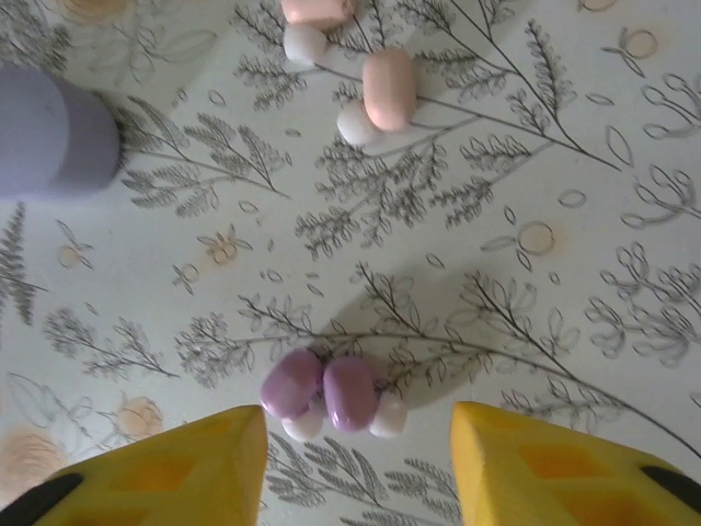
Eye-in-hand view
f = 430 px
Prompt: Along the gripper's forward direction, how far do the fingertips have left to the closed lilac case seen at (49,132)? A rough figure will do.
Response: 60 millimeters

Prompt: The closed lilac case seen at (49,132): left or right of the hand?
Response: left

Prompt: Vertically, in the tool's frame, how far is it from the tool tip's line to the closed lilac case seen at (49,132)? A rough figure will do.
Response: 54 millimeters up

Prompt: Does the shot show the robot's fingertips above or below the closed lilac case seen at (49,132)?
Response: below

